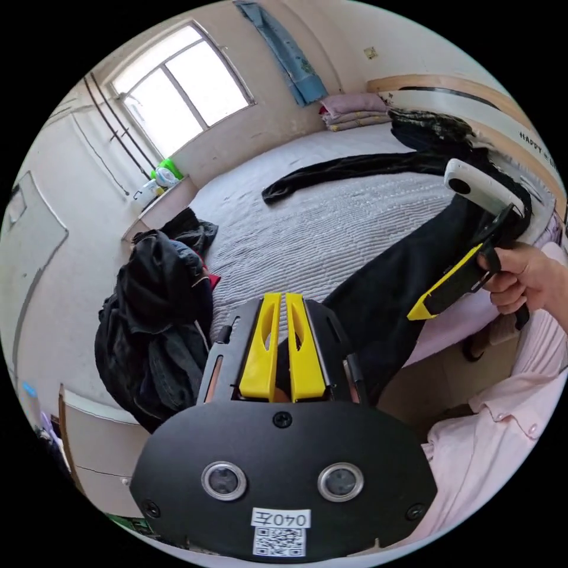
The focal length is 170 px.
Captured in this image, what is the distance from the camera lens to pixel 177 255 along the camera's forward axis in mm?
342

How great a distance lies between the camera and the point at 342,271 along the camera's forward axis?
0.335 metres

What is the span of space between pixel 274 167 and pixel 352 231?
1064 millimetres

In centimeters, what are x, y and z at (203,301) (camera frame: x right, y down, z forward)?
(-22.6, 3.4, 41.0)

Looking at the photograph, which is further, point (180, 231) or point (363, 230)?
point (180, 231)

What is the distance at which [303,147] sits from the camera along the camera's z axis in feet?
3.956

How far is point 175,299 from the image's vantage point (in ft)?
1.057

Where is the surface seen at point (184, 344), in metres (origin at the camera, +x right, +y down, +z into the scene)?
(-0.227, 0.122, 0.313)

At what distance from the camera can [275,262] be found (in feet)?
1.406

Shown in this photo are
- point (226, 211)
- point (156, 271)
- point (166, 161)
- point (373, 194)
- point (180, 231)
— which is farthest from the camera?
point (166, 161)

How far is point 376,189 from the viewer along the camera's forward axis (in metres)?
0.453

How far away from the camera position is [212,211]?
0.982 m

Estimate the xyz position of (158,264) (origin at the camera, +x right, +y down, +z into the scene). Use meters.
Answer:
(-0.304, -0.057, 0.320)

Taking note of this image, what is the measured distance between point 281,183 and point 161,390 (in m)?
0.847

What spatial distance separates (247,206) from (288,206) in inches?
10.92

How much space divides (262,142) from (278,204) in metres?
2.002

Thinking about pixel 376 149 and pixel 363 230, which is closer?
pixel 363 230

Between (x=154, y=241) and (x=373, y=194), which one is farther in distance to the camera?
(x=373, y=194)

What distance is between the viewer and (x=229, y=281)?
458mm

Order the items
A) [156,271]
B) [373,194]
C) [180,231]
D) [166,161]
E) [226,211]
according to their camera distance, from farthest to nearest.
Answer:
[166,161]
[226,211]
[180,231]
[373,194]
[156,271]

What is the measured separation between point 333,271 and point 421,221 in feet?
0.897

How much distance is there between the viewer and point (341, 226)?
0.412 meters

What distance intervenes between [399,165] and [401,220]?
38.9 cm
